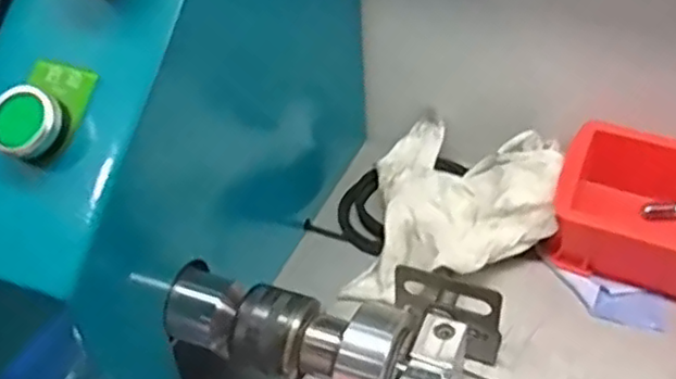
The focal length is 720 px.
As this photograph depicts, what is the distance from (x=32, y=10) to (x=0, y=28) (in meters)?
0.016

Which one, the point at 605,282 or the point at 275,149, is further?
the point at 275,149

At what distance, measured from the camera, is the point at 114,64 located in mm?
314

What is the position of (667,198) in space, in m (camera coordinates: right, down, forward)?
(0.226, 0.006, 0.478)

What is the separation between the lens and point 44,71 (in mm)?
315

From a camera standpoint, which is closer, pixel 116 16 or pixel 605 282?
pixel 116 16

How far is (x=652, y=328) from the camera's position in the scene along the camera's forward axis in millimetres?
423

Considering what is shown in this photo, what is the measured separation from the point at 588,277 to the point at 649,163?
0.094 m

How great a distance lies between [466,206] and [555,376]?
0.122m

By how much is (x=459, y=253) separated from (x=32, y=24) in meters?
0.264

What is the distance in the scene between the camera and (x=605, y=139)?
0.476m

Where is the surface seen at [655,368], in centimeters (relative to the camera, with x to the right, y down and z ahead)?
(18.2, 10.3, 40.3)

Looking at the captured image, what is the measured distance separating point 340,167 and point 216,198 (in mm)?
98

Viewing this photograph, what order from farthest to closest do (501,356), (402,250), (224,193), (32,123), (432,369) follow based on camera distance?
(224,193) > (402,250) > (501,356) > (432,369) > (32,123)

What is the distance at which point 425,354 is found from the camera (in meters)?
0.339

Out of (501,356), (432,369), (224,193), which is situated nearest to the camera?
(432,369)

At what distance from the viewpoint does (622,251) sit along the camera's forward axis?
0.433 meters

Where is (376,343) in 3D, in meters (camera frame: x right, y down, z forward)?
(0.017, 0.067, 0.319)

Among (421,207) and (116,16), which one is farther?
(421,207)

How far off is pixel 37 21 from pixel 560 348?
0.324m

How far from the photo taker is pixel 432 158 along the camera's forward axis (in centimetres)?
52.5

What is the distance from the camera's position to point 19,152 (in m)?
0.298

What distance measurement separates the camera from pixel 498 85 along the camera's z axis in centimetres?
52.8
